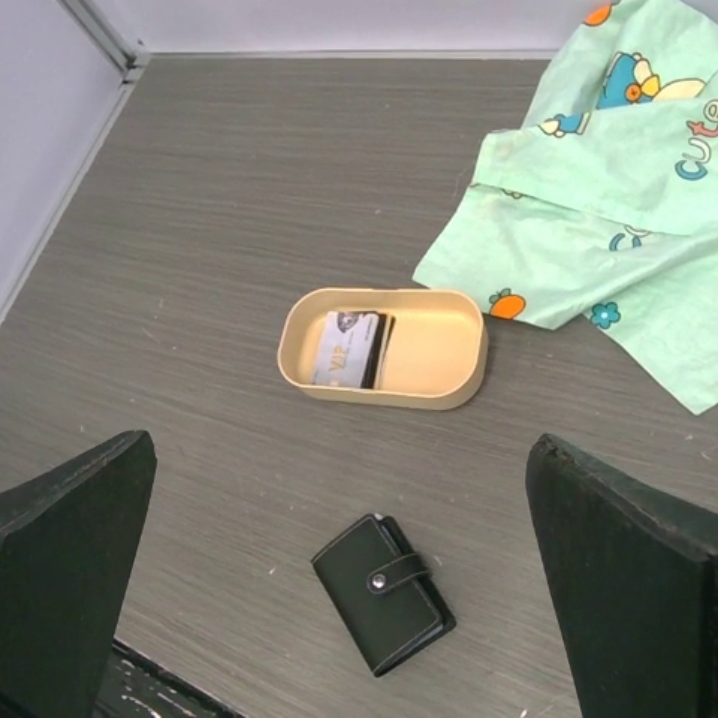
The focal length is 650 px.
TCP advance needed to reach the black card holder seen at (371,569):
0.126 m.
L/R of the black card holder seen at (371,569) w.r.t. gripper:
Right.
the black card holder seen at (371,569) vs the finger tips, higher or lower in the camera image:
Lower.
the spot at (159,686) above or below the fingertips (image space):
Below.
